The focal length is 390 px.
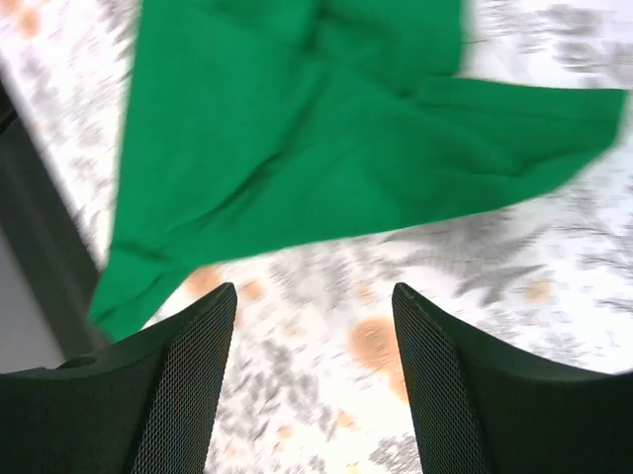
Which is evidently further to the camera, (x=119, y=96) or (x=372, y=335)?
(x=119, y=96)

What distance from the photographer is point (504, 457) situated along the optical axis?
65 mm

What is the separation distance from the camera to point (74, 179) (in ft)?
1.317

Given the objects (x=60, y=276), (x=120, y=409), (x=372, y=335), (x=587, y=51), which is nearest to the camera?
(x=120, y=409)

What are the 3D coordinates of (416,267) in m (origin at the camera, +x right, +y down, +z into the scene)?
(0.075, 0.019, 0.292)

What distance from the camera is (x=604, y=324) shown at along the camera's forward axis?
0.833 feet

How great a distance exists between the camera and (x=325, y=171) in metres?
0.283

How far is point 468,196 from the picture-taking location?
0.254 m

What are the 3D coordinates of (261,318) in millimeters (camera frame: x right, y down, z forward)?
(-49, 69, 346)

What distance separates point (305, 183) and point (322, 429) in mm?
216

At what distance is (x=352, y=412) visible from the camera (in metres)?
0.328

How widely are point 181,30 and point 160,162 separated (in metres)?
0.112

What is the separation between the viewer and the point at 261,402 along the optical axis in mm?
360

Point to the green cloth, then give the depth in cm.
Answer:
(297,128), 28.9 cm

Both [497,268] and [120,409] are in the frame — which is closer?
[120,409]

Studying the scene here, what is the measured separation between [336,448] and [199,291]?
0.188 m

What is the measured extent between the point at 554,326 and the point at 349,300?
146 mm

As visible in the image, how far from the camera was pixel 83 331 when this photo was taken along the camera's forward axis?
430 mm
